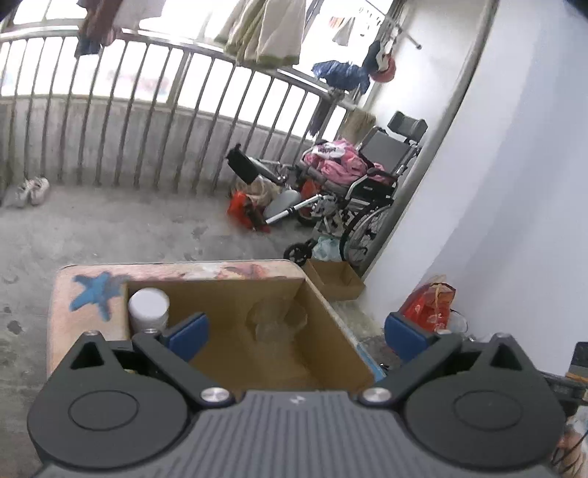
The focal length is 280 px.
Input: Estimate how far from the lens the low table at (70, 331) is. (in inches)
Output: 12 inches.
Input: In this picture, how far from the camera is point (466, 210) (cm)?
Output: 108 centimetres.
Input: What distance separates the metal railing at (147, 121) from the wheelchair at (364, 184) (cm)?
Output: 147 centimetres.
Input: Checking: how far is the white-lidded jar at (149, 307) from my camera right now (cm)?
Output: 31 centimetres.
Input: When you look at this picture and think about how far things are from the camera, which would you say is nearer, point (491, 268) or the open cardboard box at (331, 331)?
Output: The open cardboard box at (331, 331).
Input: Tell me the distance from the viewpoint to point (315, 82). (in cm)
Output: 184 centimetres.
